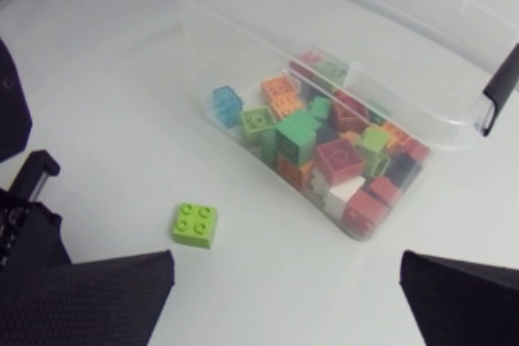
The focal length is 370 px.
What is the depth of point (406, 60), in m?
0.345
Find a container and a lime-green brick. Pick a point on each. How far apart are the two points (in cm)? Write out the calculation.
Container: at (358, 66), depth ≈ 18.5 cm
Lime-green brick: at (194, 230), depth ≈ 29.3 cm
Gap in the image plane ≈ 15.7 cm
Depth gap = 29.3 - 18.5 = 10.8 cm
Distance = √(gap in the image plane² + depth gap²) = √(15.7² + 10.8²) = 19.1 cm
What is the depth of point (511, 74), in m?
0.198
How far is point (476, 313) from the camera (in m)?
0.064
